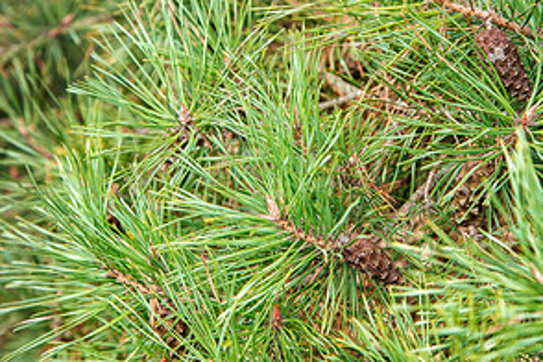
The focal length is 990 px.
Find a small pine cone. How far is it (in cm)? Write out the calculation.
Position in the image: (505, 61)
Endpoints: (484, 30), (527, 98)
Size in pixels = √((527 - 484)² + (98 - 30)²) = 80 px
True size ≈ 4.5 cm
Distance from the camera = focal length · true size / size in pixels = 990 · 4.5 / 80 = 55.7 cm
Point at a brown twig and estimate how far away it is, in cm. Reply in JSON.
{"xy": [466, 10], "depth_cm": 56.8}
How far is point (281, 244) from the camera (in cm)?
57.0
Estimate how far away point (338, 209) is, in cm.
58.2
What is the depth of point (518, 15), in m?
0.572
